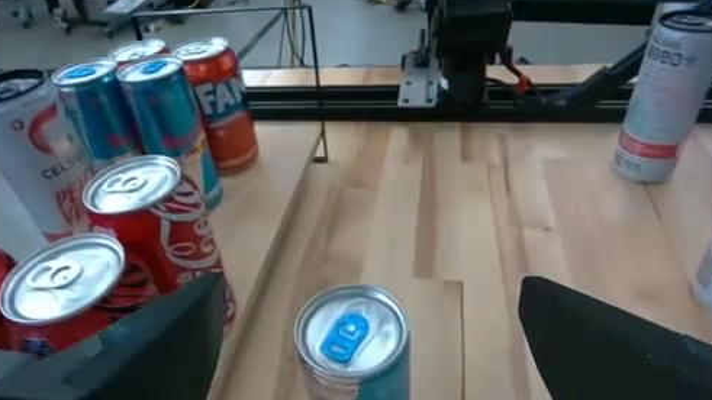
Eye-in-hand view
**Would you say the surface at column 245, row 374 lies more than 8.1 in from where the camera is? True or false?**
true

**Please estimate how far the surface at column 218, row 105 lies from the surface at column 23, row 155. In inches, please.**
about 6.6 in

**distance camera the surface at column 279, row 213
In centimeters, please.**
about 42.4 cm

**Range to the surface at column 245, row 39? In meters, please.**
about 3.316 m

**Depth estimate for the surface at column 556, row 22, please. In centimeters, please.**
about 84.5 cm

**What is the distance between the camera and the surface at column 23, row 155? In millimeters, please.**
about 304 mm

